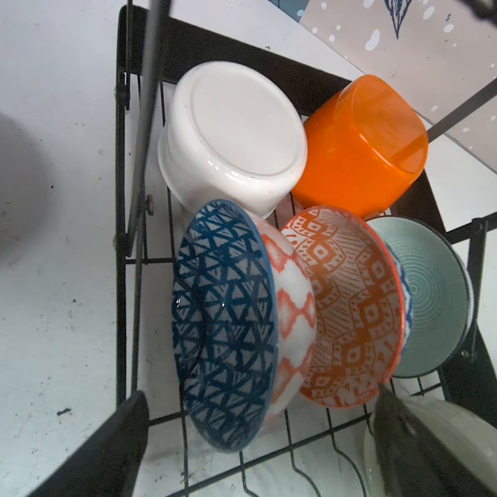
**Which lateral direction should the red patterned bowl near (x=355, y=278) be displaced in so that it is horizontally centred in the frame, the camera remaining stationary?**
left

**Name the object, the teal bowl near (x=440, y=287) or the blue bowl near (x=225, y=323), that is farther from the gripper's fingertips.**
teal bowl

**What displacement of the white bowl near (x=233, y=138), in camera-frame left/right, up/down and forward/back, would make it coincide with the red patterned bowl near (x=355, y=278)? (in centimetres) Positive means right and up and forward.**
+8.8, -8.8, +3.0

